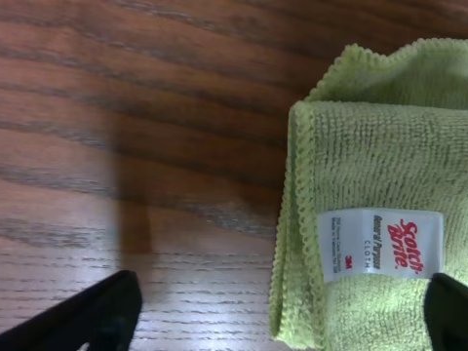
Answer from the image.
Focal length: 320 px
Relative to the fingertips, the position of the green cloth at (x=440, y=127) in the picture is higher.
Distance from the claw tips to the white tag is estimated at 3 centimeters.
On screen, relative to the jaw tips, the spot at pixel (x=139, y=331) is lower.
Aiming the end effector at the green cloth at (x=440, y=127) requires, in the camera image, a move up.
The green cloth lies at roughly 9 centimeters from the camera.
